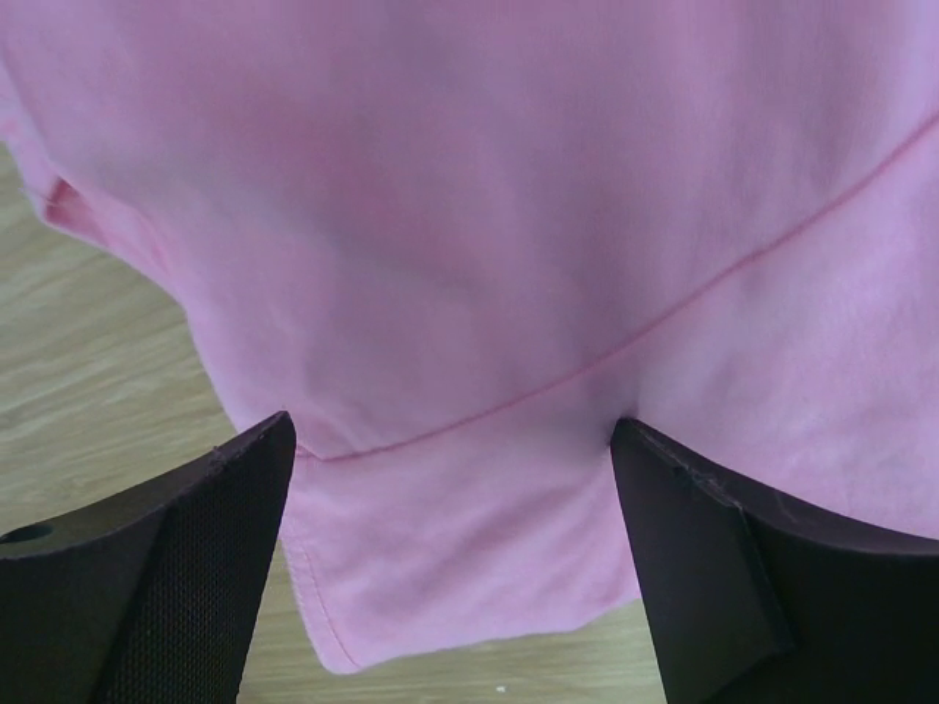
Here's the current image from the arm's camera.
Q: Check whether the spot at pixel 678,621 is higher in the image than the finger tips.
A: no
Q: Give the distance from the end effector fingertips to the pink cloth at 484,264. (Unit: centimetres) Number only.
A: 4.2
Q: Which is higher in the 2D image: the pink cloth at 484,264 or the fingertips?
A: the pink cloth at 484,264
